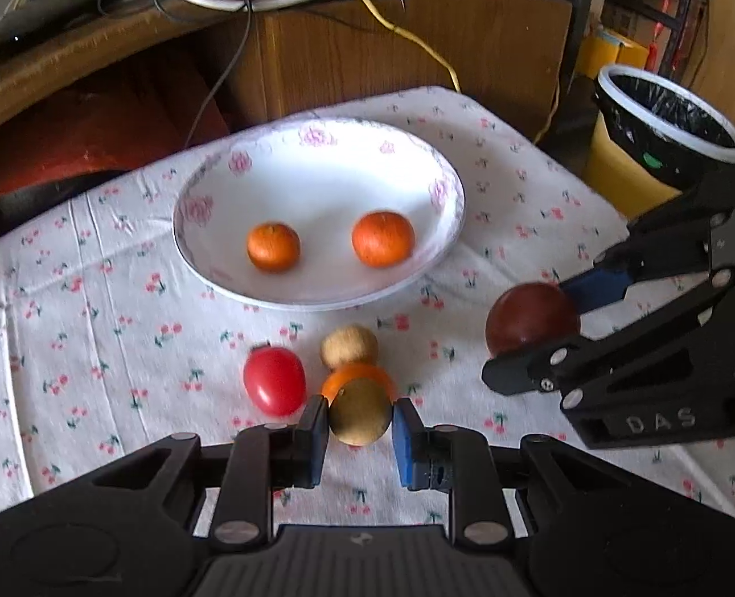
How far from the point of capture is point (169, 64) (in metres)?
0.43

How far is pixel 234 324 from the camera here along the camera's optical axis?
23.4 centimetres

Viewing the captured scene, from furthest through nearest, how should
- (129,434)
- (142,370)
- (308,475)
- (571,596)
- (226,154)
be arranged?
1. (226,154)
2. (142,370)
3. (129,434)
4. (308,475)
5. (571,596)

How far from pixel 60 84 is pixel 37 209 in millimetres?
146

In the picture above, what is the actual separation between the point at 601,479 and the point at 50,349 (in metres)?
0.29

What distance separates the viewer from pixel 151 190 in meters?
0.30

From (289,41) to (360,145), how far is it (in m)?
0.12

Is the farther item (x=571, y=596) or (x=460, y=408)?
(x=460, y=408)

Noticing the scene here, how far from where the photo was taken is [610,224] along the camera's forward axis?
0.29m

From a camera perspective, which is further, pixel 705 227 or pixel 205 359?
pixel 205 359

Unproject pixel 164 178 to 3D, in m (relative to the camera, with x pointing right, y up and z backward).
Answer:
(-0.162, 0.097, -0.303)

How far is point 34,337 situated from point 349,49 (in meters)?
0.35

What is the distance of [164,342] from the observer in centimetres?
22.3

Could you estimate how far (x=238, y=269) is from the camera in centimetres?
24.2

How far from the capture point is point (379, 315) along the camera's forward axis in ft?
0.78

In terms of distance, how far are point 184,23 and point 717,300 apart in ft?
1.10

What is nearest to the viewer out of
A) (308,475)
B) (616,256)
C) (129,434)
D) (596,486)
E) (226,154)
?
(596,486)

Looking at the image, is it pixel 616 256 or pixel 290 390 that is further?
pixel 290 390

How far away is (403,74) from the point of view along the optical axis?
39.2 centimetres

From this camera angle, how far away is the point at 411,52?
37.9cm

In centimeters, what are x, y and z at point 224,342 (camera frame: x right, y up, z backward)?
(-8.0, -2.4, -22.6)

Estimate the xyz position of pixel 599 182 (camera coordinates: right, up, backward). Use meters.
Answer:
(0.363, 0.183, -0.575)

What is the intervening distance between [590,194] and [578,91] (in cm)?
64.0
